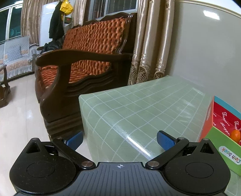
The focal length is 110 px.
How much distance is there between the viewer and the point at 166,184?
4.2cm

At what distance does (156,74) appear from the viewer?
25.97 inches

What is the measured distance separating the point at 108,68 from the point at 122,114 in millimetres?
585

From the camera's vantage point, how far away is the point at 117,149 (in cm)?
19.9

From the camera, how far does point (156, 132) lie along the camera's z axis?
0.687 ft

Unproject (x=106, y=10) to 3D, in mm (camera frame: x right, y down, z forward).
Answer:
(-169, -1160, 1040)

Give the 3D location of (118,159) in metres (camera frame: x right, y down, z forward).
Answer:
(-0.004, 0.105, 0.196)

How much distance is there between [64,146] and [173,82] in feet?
1.780

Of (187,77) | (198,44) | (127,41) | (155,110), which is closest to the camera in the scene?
(155,110)

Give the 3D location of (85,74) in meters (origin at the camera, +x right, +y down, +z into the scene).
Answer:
(-0.303, -0.257, 0.933)

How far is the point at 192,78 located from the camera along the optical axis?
564 mm

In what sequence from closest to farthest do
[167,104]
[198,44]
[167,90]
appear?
[167,104] → [167,90] → [198,44]

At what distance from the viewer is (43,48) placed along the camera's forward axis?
139.8cm

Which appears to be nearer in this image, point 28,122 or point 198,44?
point 198,44

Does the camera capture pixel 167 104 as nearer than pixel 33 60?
Yes

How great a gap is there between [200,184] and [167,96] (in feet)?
1.153

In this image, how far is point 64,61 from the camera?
44.7cm

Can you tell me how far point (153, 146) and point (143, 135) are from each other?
1.09 inches

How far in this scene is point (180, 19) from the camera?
47.9 cm

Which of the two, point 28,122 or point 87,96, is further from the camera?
point 28,122

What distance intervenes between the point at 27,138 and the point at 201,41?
1.349m

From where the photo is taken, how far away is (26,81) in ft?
4.772

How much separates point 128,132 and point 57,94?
0.479 meters
